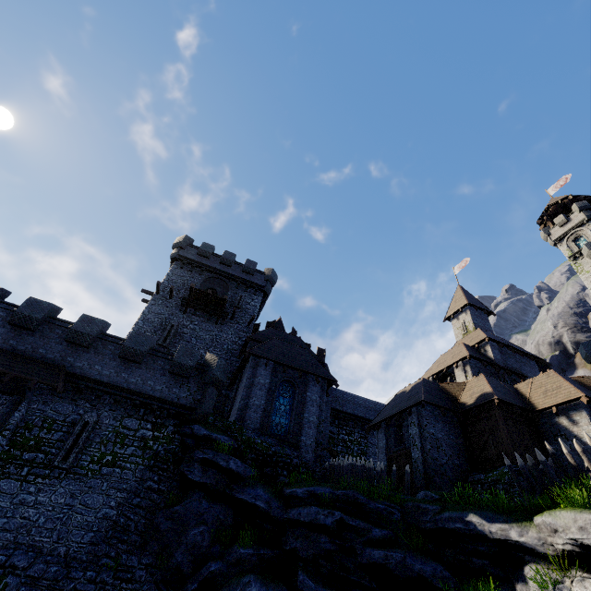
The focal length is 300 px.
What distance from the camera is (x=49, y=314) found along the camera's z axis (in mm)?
17641

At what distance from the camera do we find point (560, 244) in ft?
149

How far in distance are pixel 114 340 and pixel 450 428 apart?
22649 mm

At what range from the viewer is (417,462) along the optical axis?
743 inches

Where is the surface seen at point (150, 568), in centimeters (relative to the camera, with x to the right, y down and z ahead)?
(-636, 1200, 1300)

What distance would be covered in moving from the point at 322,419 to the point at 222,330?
12.9 metres

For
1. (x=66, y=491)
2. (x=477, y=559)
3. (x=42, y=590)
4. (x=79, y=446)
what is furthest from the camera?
(x=79, y=446)

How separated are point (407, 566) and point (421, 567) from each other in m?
0.49

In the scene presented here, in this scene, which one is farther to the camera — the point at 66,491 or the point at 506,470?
the point at 506,470

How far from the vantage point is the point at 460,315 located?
37.1 metres

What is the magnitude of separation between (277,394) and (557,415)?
17.1 meters

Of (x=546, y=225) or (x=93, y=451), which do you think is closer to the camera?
(x=93, y=451)

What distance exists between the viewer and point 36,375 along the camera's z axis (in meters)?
15.2

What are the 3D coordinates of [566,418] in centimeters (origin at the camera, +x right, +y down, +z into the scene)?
(1608, 731, 1753)

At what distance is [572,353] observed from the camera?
71875 millimetres

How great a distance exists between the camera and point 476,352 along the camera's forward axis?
90.7 ft

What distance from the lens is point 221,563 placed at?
41.2ft

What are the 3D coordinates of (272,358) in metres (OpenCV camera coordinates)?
(-1.63, 4.57, 21.33)

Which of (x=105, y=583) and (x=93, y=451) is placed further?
(x=93, y=451)

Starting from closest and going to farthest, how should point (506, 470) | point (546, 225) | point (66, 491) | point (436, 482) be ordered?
point (66, 491) → point (506, 470) → point (436, 482) → point (546, 225)

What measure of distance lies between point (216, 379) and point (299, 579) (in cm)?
1069

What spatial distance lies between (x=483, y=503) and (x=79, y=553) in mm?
17524

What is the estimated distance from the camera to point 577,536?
8.80 metres
